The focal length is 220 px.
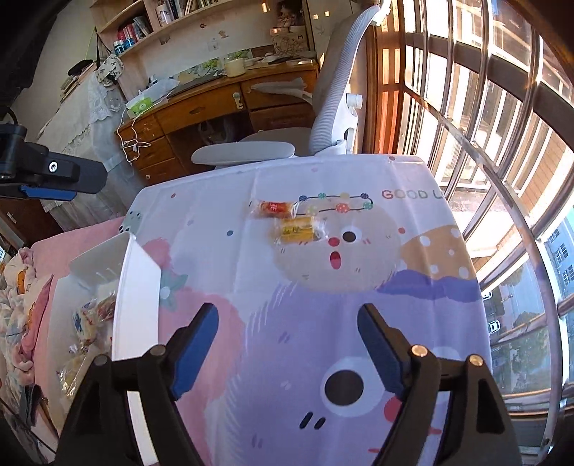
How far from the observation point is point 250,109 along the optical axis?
2.850ft

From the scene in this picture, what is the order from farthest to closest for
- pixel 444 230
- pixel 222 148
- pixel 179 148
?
pixel 179 148 → pixel 222 148 → pixel 444 230

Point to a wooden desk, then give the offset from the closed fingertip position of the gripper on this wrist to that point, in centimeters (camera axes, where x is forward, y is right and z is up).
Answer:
(215, 104), offset (70.2, -34.0, 70.7)

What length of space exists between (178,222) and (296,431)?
36.9 centimetres

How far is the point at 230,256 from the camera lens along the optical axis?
29.9 cm

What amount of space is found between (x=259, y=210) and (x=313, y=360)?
22.8 cm

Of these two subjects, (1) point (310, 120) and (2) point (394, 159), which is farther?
(1) point (310, 120)

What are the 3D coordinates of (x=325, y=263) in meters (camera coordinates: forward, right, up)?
(0.268, 0.047, -0.020)

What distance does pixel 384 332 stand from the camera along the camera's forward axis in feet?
0.28

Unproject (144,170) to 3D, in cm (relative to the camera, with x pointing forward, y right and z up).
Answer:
(113.5, -92.5, 49.6)

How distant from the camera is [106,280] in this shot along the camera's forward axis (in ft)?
1.03

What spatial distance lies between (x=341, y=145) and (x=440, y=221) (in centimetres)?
32.4

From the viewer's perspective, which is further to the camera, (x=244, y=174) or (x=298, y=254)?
(x=244, y=174)

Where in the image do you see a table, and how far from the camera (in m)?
(413, 323), 0.207 m

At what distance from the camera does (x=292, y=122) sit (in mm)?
923

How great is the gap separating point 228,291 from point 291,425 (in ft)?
0.59

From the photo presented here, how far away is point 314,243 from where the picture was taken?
288mm

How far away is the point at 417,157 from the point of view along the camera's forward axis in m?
0.35

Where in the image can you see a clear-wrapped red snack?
(274, 209)

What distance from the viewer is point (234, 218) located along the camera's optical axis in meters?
0.34

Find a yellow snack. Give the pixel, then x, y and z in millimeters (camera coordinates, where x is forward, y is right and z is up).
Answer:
(300, 231), at (283, 16, 20)
